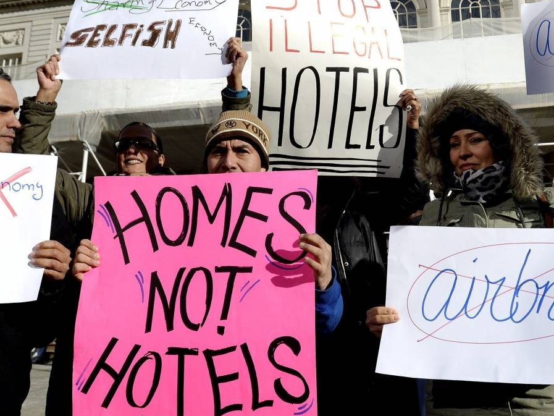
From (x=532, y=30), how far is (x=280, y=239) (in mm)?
2619

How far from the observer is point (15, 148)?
227 centimetres

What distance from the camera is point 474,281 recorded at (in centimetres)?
160

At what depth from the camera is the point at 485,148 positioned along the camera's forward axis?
6.22 feet

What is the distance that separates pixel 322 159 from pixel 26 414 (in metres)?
4.43

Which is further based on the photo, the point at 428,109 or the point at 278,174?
the point at 428,109

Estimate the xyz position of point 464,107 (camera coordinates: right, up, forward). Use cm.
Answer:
(66, 35, 196)

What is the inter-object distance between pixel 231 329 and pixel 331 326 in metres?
0.30

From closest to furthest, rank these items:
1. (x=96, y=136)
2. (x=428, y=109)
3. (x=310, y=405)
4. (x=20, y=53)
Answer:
(x=310, y=405) < (x=428, y=109) < (x=96, y=136) < (x=20, y=53)

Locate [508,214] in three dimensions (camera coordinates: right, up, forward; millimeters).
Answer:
(739, -19, 1784)

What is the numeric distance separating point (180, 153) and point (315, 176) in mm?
8649

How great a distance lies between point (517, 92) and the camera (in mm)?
7093

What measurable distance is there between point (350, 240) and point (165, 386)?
850 mm

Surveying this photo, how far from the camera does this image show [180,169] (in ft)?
38.9

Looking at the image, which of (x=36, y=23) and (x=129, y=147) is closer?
(x=129, y=147)

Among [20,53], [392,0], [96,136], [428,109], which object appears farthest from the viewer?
[20,53]

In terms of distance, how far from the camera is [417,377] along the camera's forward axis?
154 cm

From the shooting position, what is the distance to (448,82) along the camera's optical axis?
7.48 m

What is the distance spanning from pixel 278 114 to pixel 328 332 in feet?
3.93

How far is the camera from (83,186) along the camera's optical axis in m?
2.57

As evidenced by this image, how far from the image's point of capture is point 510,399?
159 cm

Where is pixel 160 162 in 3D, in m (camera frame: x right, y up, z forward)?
(-0.61, 0.24, 3.09)

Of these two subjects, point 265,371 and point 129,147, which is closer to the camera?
point 265,371
